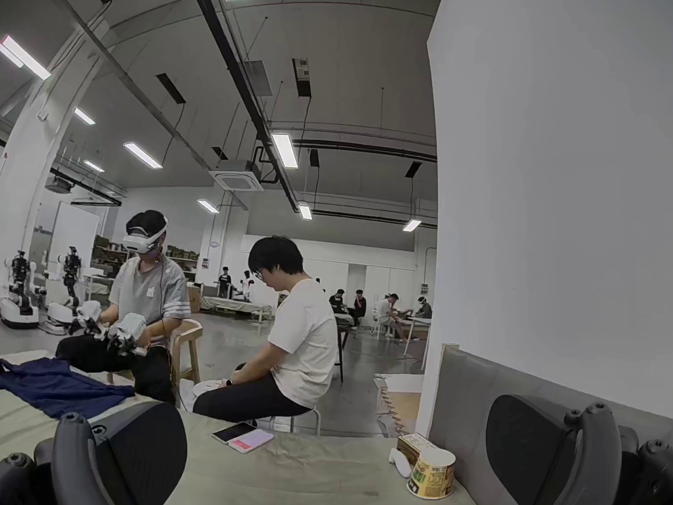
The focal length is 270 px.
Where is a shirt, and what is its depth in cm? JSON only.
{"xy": [305, 330], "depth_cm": 102.6}
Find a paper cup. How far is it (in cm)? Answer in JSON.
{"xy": [430, 480], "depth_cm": 52.0}
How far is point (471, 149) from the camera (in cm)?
101.6
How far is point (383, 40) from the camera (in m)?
3.478
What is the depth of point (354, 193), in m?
9.578
